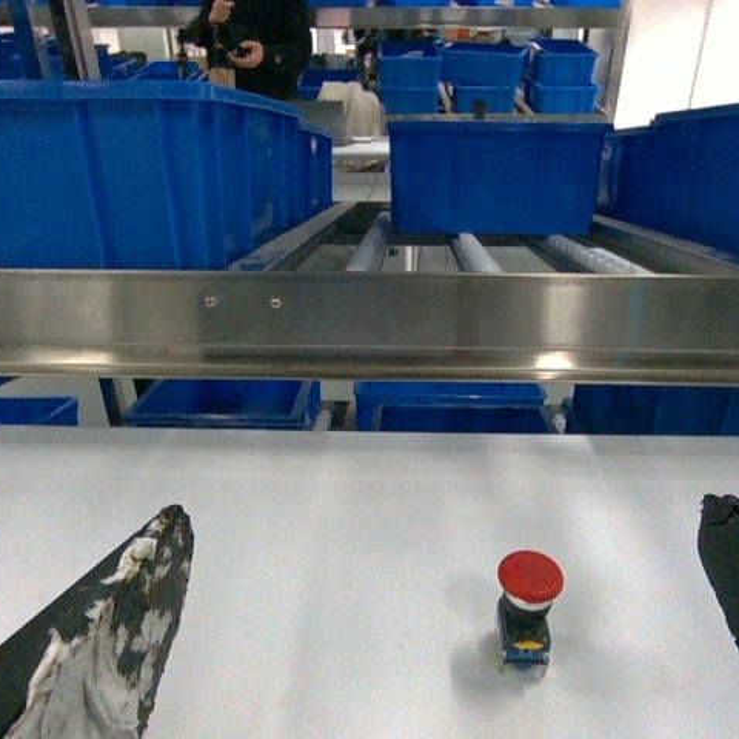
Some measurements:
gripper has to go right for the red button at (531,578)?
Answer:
Yep
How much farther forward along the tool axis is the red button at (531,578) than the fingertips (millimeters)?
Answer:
178 mm.
